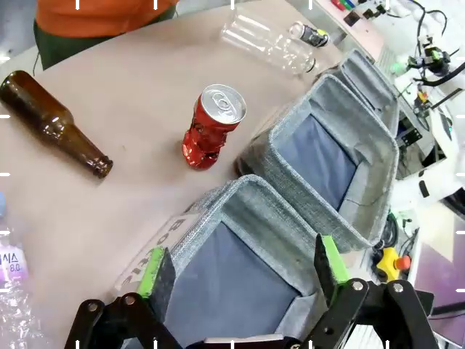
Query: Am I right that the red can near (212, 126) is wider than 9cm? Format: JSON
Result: {"estimate": false}
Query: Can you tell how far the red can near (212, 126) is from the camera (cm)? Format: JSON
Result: {"estimate_cm": 27.3}
